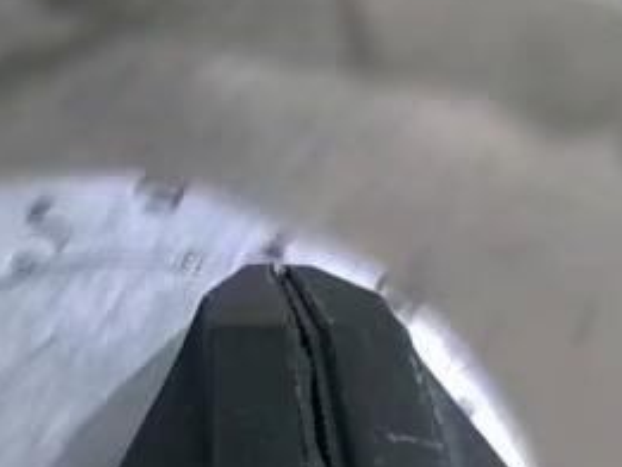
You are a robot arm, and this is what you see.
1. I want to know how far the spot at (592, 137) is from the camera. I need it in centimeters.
About 22.4 centimeters.
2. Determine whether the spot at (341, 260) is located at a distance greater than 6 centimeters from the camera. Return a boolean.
true
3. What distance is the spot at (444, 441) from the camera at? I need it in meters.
That's 0.068 meters.
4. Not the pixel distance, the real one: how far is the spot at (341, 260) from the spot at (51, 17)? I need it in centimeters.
About 10.4 centimeters, straight-line.
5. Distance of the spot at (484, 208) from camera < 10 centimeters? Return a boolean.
false
